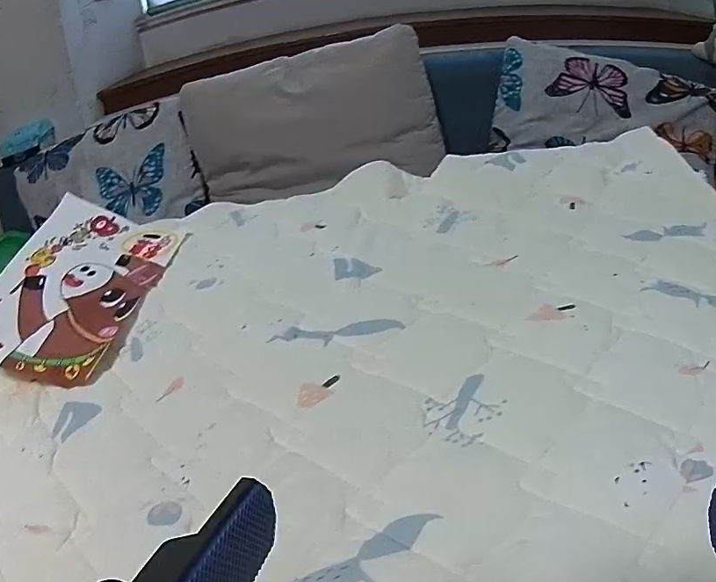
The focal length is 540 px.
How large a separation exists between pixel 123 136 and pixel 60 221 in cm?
79.3

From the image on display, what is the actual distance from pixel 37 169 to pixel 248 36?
0.949m

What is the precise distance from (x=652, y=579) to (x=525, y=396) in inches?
5.63

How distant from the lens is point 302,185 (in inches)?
49.25

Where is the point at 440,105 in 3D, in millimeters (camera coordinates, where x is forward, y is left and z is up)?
(1282, -188, 463)

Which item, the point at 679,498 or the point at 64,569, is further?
the point at 64,569

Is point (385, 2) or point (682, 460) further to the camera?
point (385, 2)

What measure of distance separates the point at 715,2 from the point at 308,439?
183.4 centimetres

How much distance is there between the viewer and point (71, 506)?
0.315m

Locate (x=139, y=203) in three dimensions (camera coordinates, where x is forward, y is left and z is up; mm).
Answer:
(1290, 565, 223)

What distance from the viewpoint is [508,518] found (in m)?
0.249

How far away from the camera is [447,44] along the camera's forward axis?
4.829ft

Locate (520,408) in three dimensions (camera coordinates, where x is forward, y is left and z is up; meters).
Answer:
(0.310, -0.097, -0.071)

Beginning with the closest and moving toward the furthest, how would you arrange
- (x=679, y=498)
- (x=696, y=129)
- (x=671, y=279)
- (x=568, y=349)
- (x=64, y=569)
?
(x=679, y=498) → (x=64, y=569) → (x=568, y=349) → (x=671, y=279) → (x=696, y=129)

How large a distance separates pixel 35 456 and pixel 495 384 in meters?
0.358

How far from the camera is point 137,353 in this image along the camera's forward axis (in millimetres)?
450

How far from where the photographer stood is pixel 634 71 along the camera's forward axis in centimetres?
114.0

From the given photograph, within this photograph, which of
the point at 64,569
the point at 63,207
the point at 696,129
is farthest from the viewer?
the point at 696,129

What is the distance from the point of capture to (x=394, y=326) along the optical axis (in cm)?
40.6

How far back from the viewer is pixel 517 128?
3.969ft

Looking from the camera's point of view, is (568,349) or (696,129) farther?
(696,129)

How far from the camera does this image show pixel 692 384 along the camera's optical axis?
0.962 feet

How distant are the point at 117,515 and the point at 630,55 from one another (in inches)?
58.34
